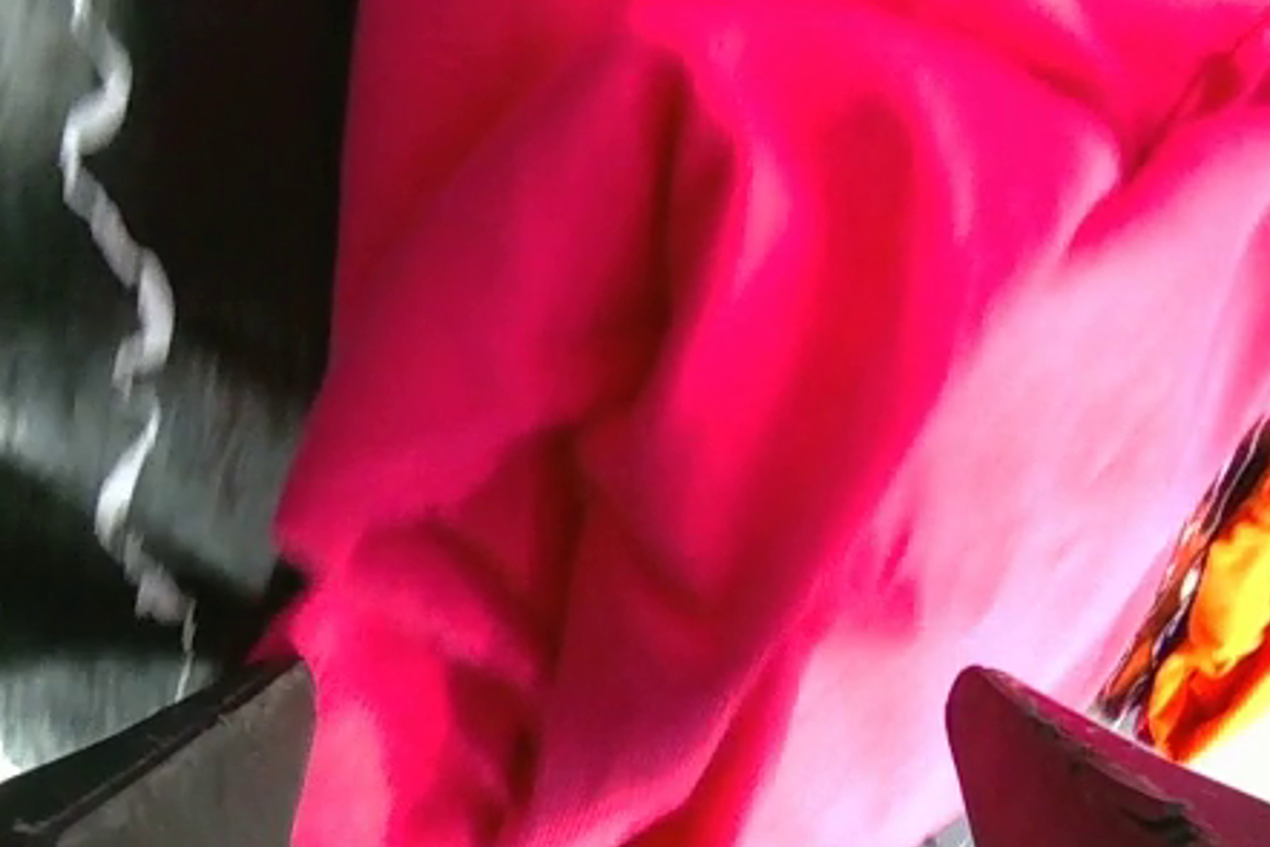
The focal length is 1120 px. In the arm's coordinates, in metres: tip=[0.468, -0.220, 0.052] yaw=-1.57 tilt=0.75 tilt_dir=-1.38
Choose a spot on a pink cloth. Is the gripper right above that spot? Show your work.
Pink cloth: at (846, 219)
Going straight down, the gripper lands at: (627, 689)
Error right in the picture ≈ 0.025 m
Error up in the picture ≈ 0.061 m
Picture right, in the arm's axes = (cos(yaw), sin(yaw)) = (cos(-1.57), sin(-1.57)) = (0.001, -1.000)
Picture up, in the arm's axes = (-sin(yaw), cos(yaw)) = (1.000, 0.001)
Move = error right × picture right + error up × picture up = 0.025 × (0.001, -1.000) + 0.061 × (1.000, 0.001) = (0.061, -0.025) m
New position = tip + move = (0.468, -0.220) + (0.061, -0.025) = (0.529, -0.245) m
Length of the move = √(0.061² + (-0.025)²) = 0.066 m
Lined up (within 0.02 m)? 0.066 ≥ 0.02, so no
